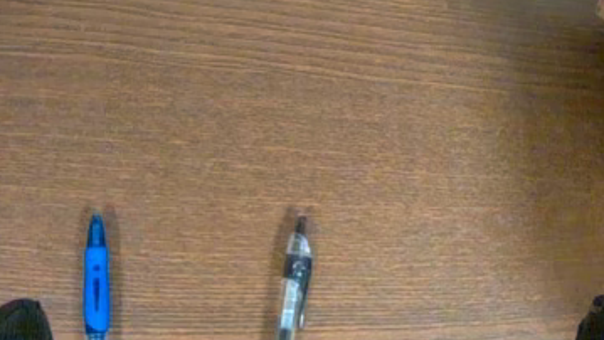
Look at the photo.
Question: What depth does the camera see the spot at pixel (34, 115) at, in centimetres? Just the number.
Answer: 29.4

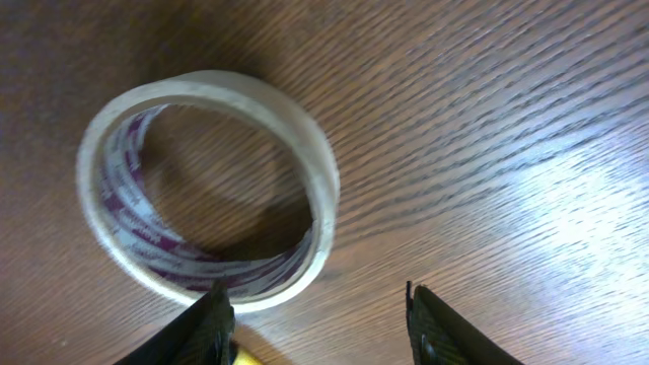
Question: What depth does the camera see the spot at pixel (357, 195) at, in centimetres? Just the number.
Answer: 13.1

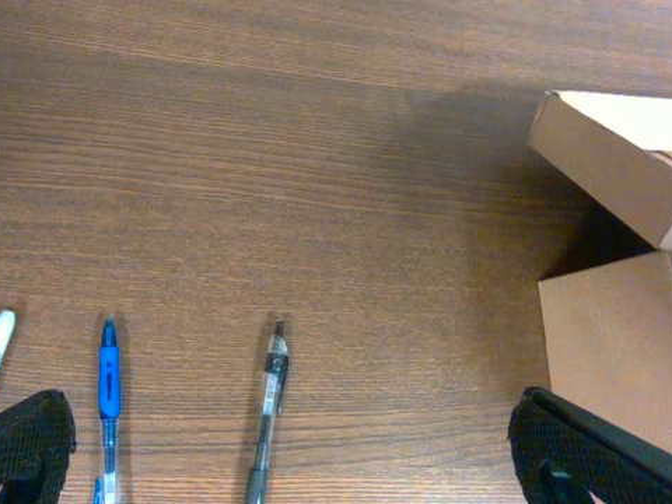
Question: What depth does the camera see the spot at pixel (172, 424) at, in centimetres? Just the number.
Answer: 26.5

